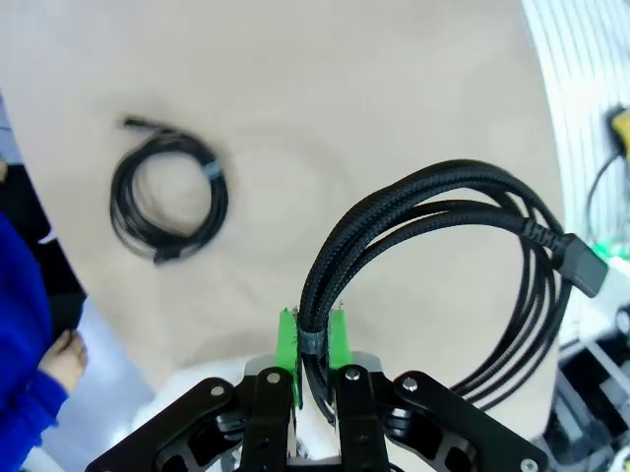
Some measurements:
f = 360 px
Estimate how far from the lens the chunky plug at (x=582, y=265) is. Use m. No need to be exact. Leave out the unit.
0.13
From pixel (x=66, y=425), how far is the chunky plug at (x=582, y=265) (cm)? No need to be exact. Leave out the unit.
292
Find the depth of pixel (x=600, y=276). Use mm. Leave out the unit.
125
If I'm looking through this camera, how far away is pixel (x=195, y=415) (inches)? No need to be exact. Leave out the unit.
4
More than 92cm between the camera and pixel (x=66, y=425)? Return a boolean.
True
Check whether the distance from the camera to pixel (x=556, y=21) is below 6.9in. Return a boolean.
False
